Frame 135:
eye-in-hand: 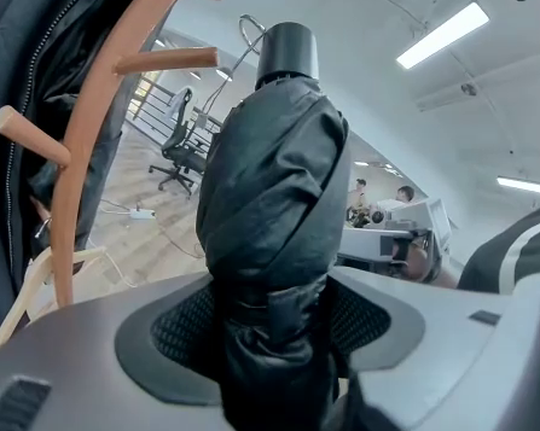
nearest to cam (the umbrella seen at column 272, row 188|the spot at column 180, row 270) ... The umbrella seen at column 272, row 188
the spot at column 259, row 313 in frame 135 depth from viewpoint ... 9.7 cm
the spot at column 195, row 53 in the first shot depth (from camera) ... 10.5 cm
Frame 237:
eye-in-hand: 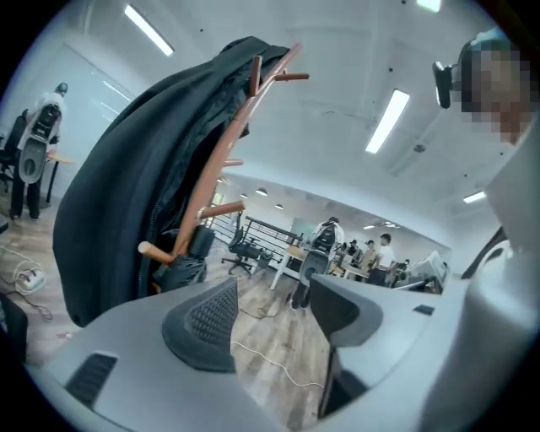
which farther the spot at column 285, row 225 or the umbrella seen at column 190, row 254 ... The spot at column 285, row 225
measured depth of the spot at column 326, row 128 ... 256.6 cm
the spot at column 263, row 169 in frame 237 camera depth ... 368.2 cm
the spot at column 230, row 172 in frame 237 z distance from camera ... 406.1 cm
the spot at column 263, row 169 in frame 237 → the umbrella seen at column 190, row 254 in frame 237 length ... 376.2 cm
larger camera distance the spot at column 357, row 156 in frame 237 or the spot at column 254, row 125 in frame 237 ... The spot at column 254, row 125 in frame 237
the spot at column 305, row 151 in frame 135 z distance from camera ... 8.5 cm
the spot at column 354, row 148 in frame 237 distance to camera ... 268.6 cm
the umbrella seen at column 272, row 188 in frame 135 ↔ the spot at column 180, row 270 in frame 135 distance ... 144.1 cm
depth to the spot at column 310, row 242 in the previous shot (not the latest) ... 9.0 cm
